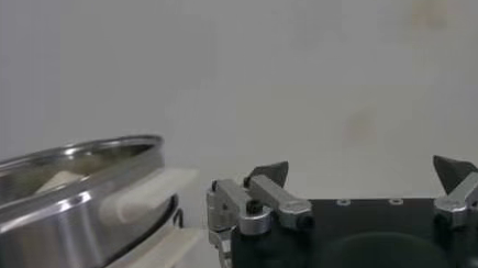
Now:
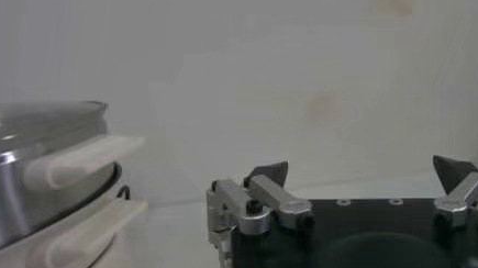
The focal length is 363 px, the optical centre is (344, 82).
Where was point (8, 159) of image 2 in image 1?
[85, 198]
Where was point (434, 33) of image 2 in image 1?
[469, 46]
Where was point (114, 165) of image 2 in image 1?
[172, 196]
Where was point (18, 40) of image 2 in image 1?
[80, 77]
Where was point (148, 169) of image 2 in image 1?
[198, 192]
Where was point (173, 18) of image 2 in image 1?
[214, 48]
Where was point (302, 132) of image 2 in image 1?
[342, 151]
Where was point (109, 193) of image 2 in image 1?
[168, 223]
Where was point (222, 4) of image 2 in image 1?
[260, 32]
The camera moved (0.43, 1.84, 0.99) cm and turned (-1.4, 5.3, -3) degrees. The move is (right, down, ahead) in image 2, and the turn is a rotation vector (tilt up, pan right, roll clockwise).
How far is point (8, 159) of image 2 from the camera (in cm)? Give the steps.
Match in image 1: (85, 198)
Lens distortion: too large to triangulate
Estimated depth: about 25.3 cm
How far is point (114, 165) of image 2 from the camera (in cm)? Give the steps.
Match in image 1: (172, 196)
Lens distortion: small
Without the rotation = (172, 196) rotated by (1.4, -5.3, 3) degrees = (124, 181)
Parallax in y = 181 - 165 = 16 px
Pixels from centre = 181 - 82 = 99 px
Depth = (focal length * move down - pixels from centre * move ahead) / parallax = (363 * 1.84 - 99 * 0.99) / 16 = (667.92 - 98.01) / 16 = 569.91 / 16 = 35.6 cm
